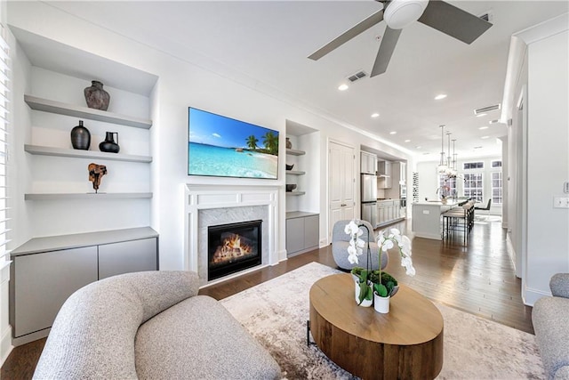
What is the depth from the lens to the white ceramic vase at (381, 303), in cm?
147.3
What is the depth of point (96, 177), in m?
2.445
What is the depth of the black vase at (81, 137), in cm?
230.3
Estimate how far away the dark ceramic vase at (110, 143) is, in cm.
248.8
